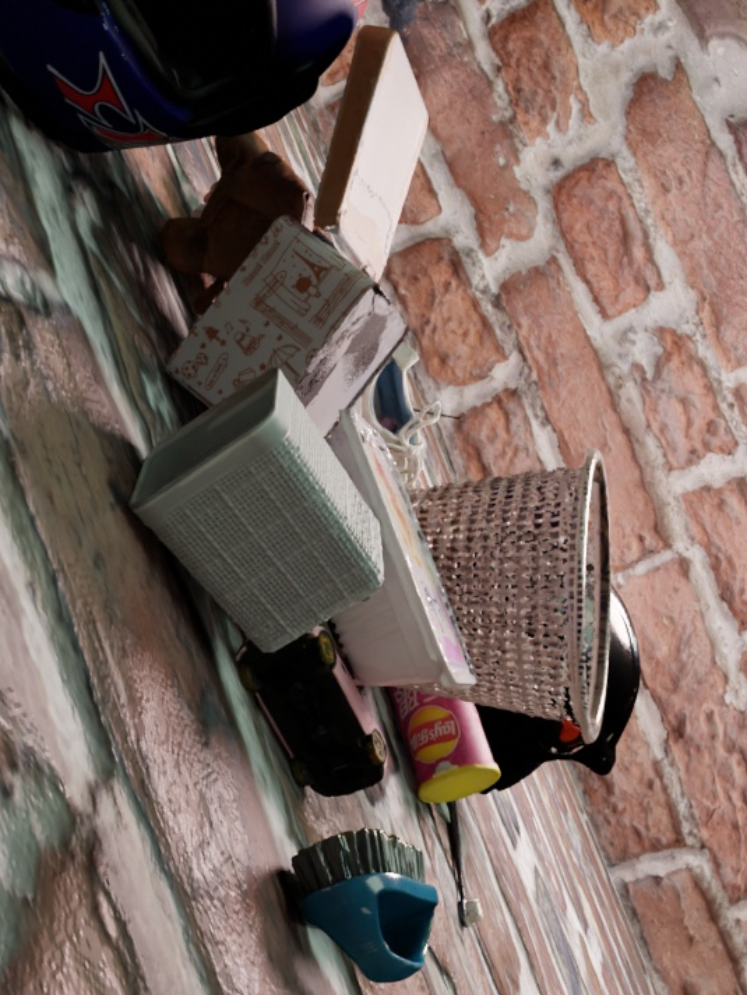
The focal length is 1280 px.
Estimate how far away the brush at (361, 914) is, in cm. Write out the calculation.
Opposite edges: (283, 891), (438, 892)
True size across the line of sight ~ 8.2 cm
Size in pixels = sqrt((438 - 283)**2 + (892 - 891)**2) = 155 px
Distance = focal length * true size / size in pixels = 1280 * 8.2 / 155 = 67.7 cm
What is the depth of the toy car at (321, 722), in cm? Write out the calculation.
Opposite edges: (248, 641), (334, 796)
True size across the line of sight ~ 10.1 cm
Size in pixels = sqrt((334 - 248)**2 + (796 - 641)**2) = 177 px
Distance = focal length * true size / size in pixels = 1280 * 10.1 / 177 = 73.0 cm
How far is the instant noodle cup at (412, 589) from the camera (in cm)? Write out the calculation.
Opposite edges: (348, 408), (449, 696)
True size across the line of sight ~ 18.6 cm
Size in pixels = sqrt((449 - 348)**2 + (696 - 408)**2) = 305 px
Distance = focal length * true size / size in pixels = 1280 * 18.6 / 305 = 78.1 cm
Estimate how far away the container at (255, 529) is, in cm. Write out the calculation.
Opposite edges: (192, 420), (325, 622)
True size across the line of sight ~ 12.7 cm
Size in pixels = sqrt((325 - 192)**2 + (622 - 420)**2) = 242 px
Distance = focal length * true size / size in pixels = 1280 * 12.7 / 242 = 67.2 cm
